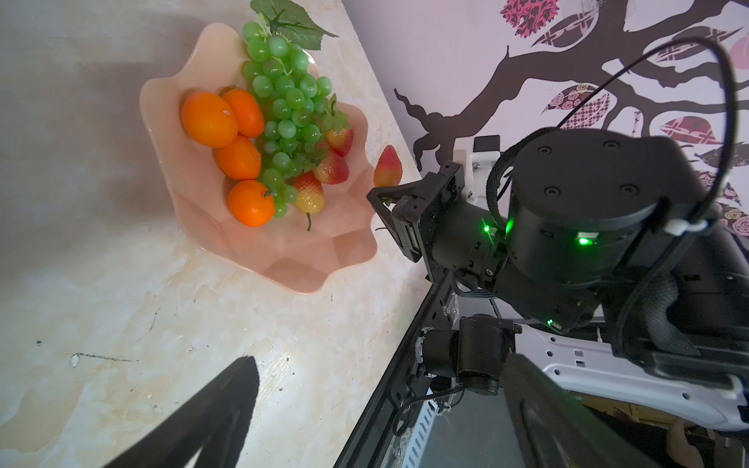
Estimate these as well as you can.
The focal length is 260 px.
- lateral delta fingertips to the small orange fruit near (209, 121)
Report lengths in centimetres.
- 13.5 cm left
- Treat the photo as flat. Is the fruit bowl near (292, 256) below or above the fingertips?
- above
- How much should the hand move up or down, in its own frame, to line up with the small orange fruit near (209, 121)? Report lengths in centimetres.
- 6.3 cm up
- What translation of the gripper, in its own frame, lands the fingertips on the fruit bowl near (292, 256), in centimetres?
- 8.8 cm left, 6.3 cm down, 16.8 cm forward
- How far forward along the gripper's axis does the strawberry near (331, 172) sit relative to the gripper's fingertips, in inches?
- approximately 9.5 in
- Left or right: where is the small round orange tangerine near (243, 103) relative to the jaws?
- left
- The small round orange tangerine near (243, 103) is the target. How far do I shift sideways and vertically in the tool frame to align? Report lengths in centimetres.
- 12.4 cm left, 7.3 cm up
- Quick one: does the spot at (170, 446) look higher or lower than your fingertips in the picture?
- lower
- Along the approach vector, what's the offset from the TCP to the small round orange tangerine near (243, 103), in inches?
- approximately 8.0 in
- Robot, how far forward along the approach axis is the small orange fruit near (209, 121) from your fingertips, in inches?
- approximately 6.4 in
